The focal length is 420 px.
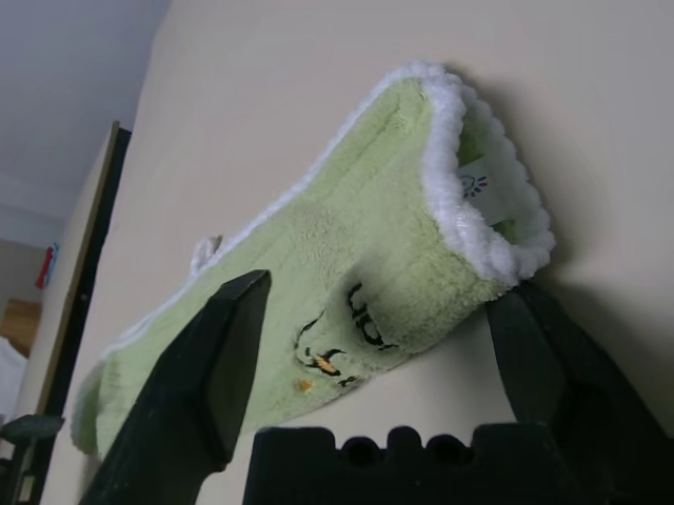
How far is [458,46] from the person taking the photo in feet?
0.52

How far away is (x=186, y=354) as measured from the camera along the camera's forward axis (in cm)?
8.8

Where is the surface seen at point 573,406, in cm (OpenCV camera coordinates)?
(4.6, 3.0, 8.0)

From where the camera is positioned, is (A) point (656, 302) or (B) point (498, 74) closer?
(A) point (656, 302)

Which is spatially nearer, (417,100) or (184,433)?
(184,433)

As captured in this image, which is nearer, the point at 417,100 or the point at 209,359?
the point at 209,359

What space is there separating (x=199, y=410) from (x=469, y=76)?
0.461ft

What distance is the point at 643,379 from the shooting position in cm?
9.0

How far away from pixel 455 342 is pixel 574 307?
3.6cm

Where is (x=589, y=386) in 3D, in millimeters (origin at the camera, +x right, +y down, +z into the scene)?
(48, 25, 77)

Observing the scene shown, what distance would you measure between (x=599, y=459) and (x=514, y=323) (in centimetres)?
3.5

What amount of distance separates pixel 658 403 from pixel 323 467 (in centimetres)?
7.3

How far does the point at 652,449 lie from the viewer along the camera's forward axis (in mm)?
68

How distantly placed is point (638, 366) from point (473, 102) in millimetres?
91

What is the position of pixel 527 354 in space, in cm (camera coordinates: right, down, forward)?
(4.5, 2.3, 9.6)

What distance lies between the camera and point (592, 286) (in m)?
0.10

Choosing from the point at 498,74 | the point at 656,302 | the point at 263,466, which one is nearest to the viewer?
the point at 263,466

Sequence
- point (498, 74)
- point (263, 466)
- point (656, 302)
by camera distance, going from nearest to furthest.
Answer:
point (263, 466), point (656, 302), point (498, 74)

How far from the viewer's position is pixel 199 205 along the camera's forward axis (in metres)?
0.36

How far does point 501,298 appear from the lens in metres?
0.11

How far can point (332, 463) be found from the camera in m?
0.07

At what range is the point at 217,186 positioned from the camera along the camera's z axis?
1.092ft

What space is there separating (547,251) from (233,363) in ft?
0.28
